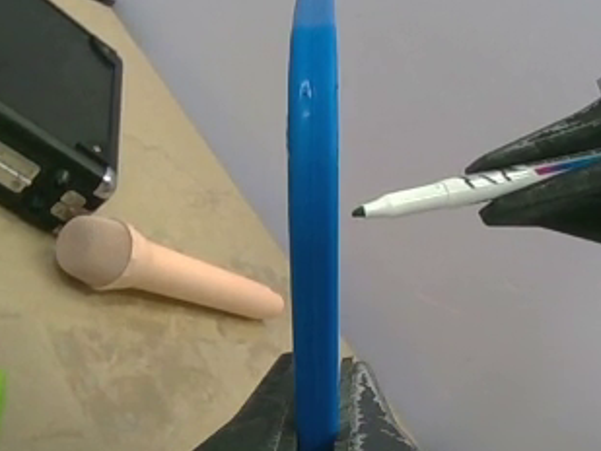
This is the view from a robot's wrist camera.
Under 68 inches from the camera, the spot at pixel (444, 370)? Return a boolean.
True

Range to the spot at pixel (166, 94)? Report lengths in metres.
0.874 metres.

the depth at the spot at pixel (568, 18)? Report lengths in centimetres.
75.8 centimetres.

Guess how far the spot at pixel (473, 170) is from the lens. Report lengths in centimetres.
25.5 centimetres.

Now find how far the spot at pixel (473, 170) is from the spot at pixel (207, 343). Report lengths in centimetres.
37.9 centimetres.

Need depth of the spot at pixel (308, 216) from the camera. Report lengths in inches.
3.4 inches.

